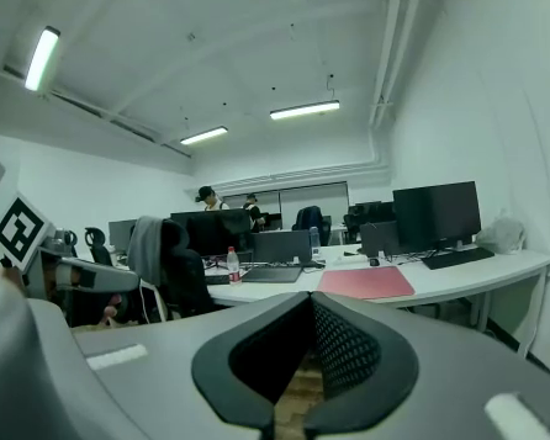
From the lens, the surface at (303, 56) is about 2.103 m away.
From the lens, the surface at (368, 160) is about 3.311 m away.
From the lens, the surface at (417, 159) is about 2.037 m away.
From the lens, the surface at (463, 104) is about 0.859 m away.
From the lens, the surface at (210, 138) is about 4.818 m away.
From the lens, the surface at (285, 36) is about 1.772 m away.
